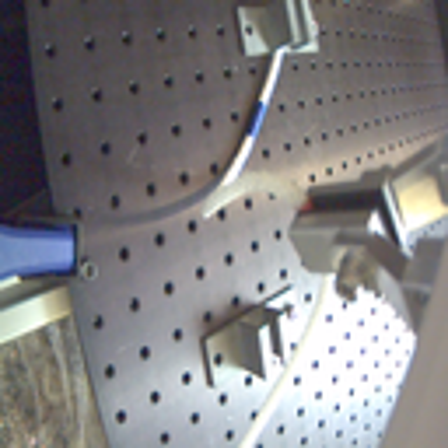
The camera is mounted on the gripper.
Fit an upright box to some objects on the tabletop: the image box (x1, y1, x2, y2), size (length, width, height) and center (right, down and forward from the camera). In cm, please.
1. gray metal bracket: [203, 287, 301, 385], [9.1, 4.6, 3.0], [3.3, 7.0, 26.4] cm

